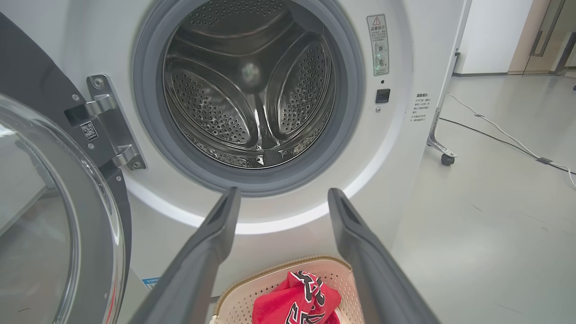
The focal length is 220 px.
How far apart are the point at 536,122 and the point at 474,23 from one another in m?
1.909

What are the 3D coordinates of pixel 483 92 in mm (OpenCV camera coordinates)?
(1878, -615, 2082)

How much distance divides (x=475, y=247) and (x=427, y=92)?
1.824 feet

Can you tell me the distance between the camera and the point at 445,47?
0.994 ft

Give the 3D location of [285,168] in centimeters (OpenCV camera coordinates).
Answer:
(-0.4, 2.2, 40.7)

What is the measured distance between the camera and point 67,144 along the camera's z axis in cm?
17.9

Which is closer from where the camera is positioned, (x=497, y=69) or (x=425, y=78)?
(x=425, y=78)

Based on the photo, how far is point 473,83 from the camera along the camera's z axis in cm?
239.1

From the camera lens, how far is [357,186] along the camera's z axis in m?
0.412

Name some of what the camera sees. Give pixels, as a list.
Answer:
- steel drum (251,89)

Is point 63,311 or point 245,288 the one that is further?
point 245,288

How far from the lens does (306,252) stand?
18.70 inches

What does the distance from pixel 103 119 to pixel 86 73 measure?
0.059 m

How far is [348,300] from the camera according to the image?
17.44 inches

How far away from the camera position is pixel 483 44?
106.85 inches

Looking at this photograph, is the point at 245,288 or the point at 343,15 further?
the point at 245,288

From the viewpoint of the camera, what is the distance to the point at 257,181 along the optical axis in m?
0.398

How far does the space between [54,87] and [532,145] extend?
1.782 meters
